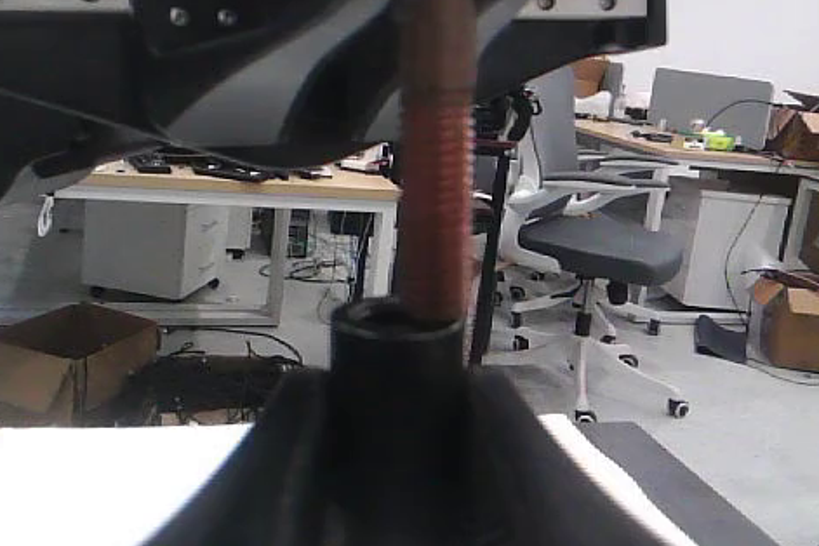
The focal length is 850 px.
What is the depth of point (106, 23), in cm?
15.0
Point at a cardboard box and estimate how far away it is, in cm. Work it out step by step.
Location: (800, 326)
Opposite edges: (788, 367), (806, 289)
Size in the image = sqrt((806 - 788)**2 + (367 - 289)**2) = 80 px
Actual size ~ 30.7 cm
Depth = focal length * actual size / size in the image = 850 * 30.7 / 80 = 326.2 cm
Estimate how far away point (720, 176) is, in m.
3.637
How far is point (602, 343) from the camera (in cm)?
299.1
